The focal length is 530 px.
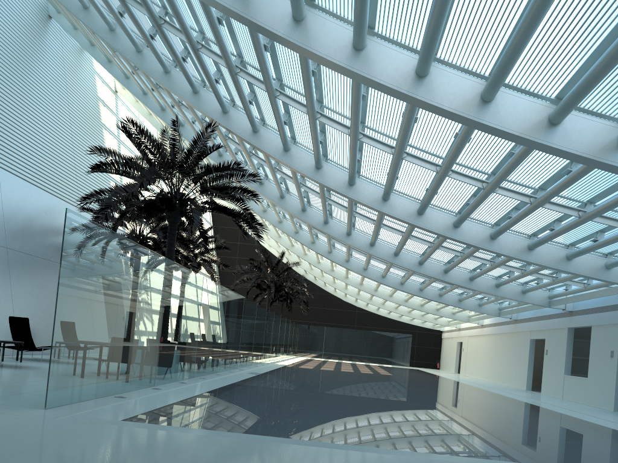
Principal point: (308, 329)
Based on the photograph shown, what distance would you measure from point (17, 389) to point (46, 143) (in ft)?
46.1

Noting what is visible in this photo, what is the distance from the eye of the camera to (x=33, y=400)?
7.53 metres

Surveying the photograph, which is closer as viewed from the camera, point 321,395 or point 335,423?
point 335,423

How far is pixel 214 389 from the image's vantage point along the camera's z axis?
11.6 metres

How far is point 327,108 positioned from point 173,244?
5.89 metres

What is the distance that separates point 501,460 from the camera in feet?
21.2

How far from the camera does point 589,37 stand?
3008 cm

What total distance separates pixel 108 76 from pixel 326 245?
13577 millimetres

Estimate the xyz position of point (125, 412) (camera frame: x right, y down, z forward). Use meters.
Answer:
(-2.58, 1.17, 7.38)

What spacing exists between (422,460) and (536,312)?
61.6 ft

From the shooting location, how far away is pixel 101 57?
20378 mm

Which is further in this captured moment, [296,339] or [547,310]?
[296,339]

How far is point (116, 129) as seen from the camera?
26015 millimetres

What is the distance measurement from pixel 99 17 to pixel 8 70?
540 centimetres

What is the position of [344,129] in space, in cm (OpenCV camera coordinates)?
(71, -402, 1057)

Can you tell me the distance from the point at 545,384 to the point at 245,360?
11895 mm

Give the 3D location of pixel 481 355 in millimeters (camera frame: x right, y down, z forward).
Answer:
(10145, 1532, 30871)

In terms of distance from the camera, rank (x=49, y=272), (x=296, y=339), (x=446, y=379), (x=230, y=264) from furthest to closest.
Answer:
(x=230, y=264)
(x=296, y=339)
(x=446, y=379)
(x=49, y=272)

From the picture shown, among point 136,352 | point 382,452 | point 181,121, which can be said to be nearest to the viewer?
point 382,452

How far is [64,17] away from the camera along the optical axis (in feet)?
67.4

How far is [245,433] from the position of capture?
6.68 metres

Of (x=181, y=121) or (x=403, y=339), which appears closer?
(x=181, y=121)

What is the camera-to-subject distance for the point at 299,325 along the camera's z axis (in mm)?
43179
